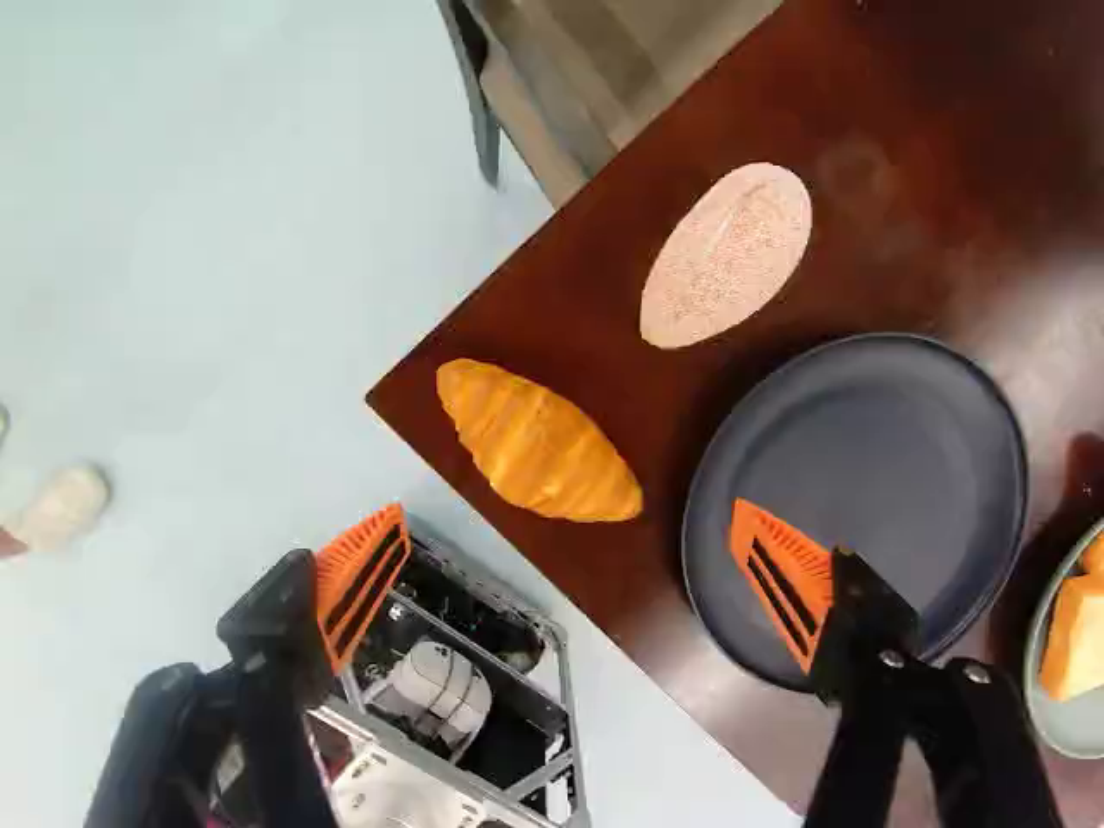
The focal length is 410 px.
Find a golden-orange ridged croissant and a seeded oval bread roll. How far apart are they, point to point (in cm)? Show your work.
Golden-orange ridged croissant: at (545, 457), depth ≈ 21.9 cm
Seeded oval bread roll: at (733, 249), depth ≈ 19.7 cm
Difference across the image ≈ 13.6 cm
Depth difference = 21.9 - 19.7 = 2.2 cm
Straight-line distance = √(difference across the image² + depth difference²) = √(13.6² + 2.2²) = 13.8 cm
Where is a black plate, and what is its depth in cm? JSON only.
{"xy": [880, 440], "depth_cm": 27.8}
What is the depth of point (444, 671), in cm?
65.6
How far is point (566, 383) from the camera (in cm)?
26.0
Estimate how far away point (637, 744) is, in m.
1.222
